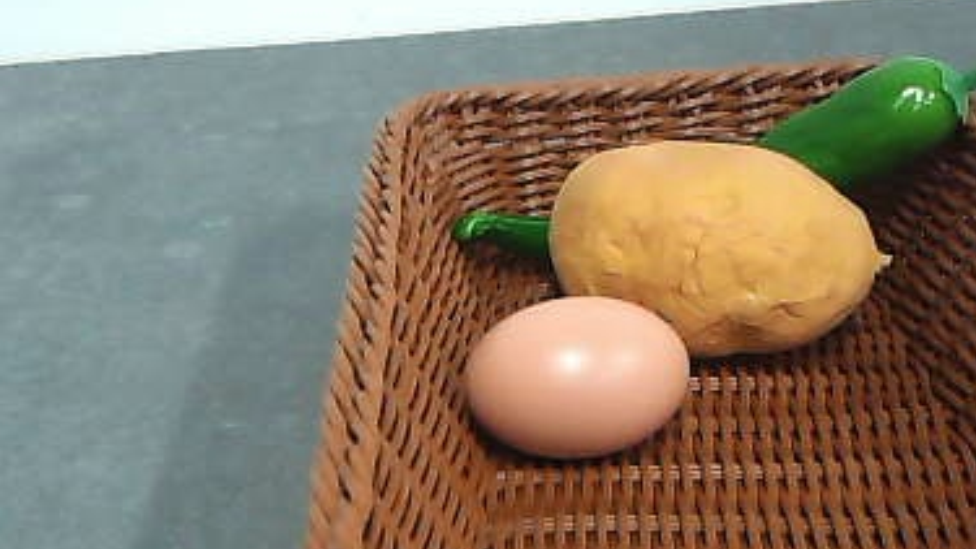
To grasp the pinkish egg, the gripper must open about 5.8 centimeters.
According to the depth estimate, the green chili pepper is 36.3 centimeters from the camera.
